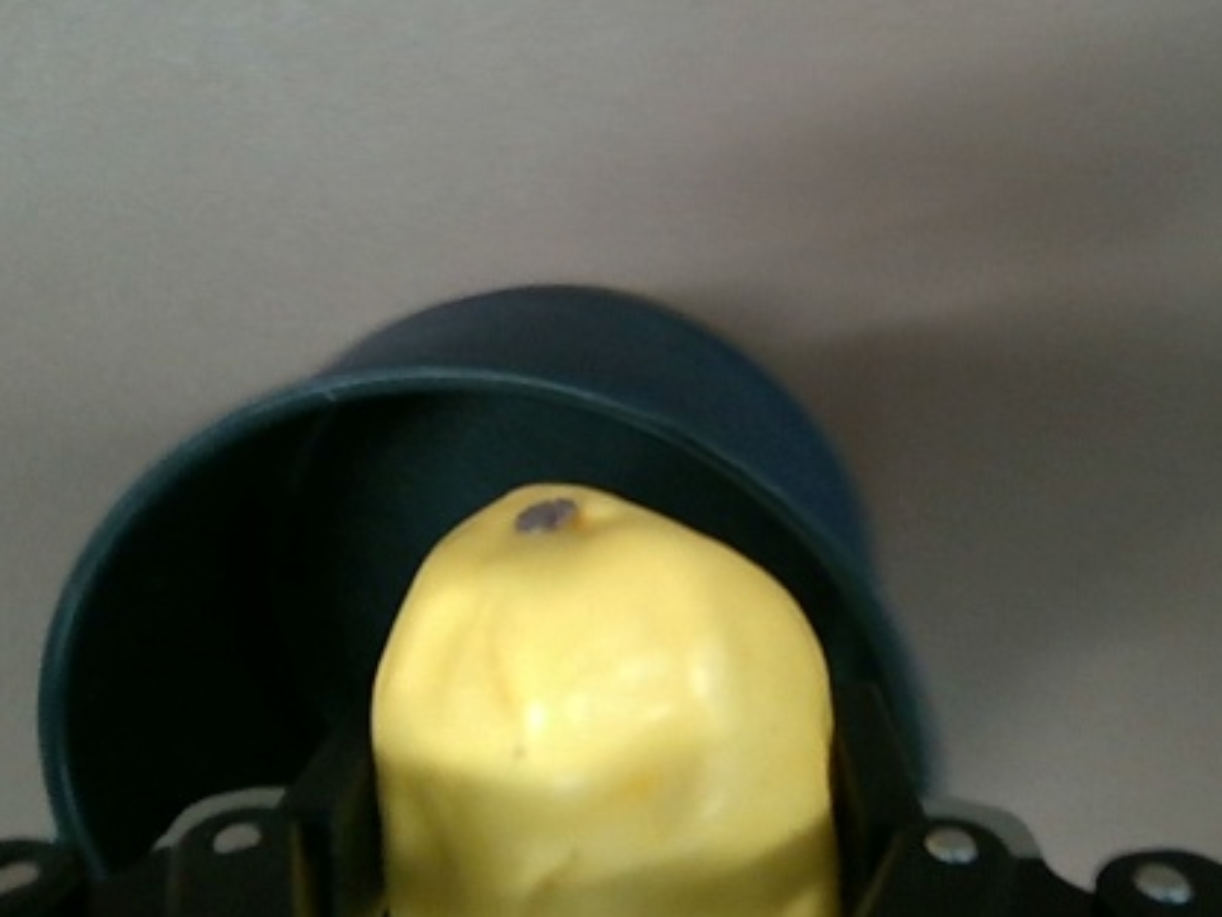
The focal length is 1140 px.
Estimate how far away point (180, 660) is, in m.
0.234
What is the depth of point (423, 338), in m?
0.223
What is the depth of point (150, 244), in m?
0.280
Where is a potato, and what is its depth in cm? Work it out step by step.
Pixel: (599, 774)
Edge pixels: (373, 754), (830, 754)
Apparent size = 830 - 373 = 457 px
Actual size ~ 5.2 cm
Distance = focal length * actual size / apparent size = 1140 * 5.2 / 457 = 13.0 cm
